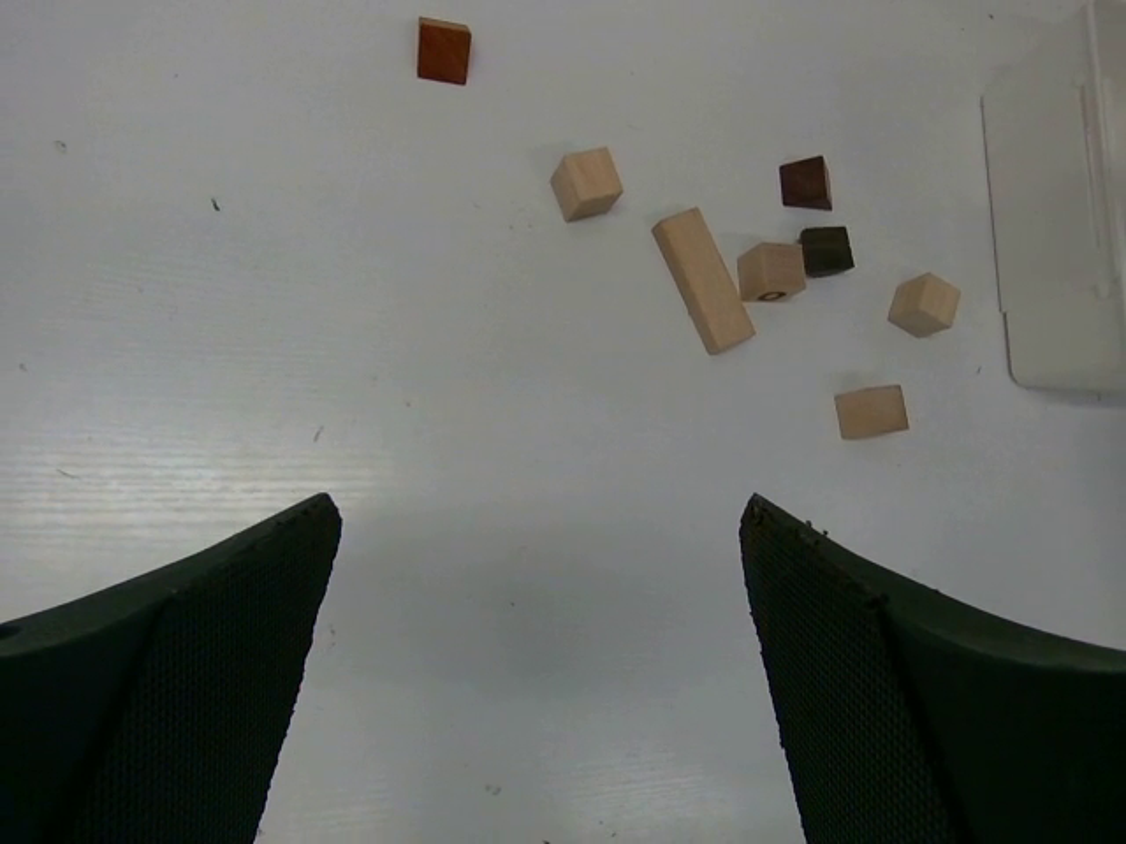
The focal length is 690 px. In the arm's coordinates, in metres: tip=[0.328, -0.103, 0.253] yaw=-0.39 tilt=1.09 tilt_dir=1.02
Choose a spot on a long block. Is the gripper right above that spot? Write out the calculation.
Long block: pixel (701, 282)
Going straight down, the gripper lands at: (417, 535)
Offset right in the picture: about 0.164 m
Offset up in the picture: about 0.159 m
Picture right, in the arm's axes = (cos(yaw), sin(yaw)) = (cos(-0.39), sin(-0.39)) = (0.925, -0.380)
Picture up, in the arm's axes = (-sin(yaw), cos(yaw)) = (0.380, 0.925)
Move = offset right * picture right + offset up * picture up = 0.164 * (0.925, -0.380) + 0.159 * (0.380, 0.925) = (0.212, 0.085) m
Target = tip + move = (0.328, -0.103) + (0.212, 0.085) = (0.540, -0.018) m
Length of the move = sqrt(0.212^2 + 0.085^2) = 0.228 m
Lined up (within 0.02 m)? 0.228 >= 0.02, so no
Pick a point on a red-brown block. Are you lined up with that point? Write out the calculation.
Red-brown block: pixel (442, 48)
Going straight down, the gripper lands at: (417, 535)
Offset right in the picture: about -0.003 m
Offset up in the picture: about 0.283 m
Picture right, in the arm's axes = (cos(yaw), sin(yaw)) = (cos(-0.39), sin(-0.39)) = (0.925, -0.380)
Picture up, in the arm's axes = (-sin(yaw), cos(yaw)) = (0.380, 0.925)
Move = offset right * picture right + offset up * picture up = -0.003 * (0.925, -0.380) + 0.283 * (0.380, 0.925) = (0.105, 0.263) m
Target = tip + move = (0.328, -0.103) + (0.105, 0.263) = (0.433, 0.160) m
Length of the move = sqrt(0.105^2 + 0.263^2) = 0.283 m
Lined up (within 0.02 m)? 0.283 >= 0.02, so no
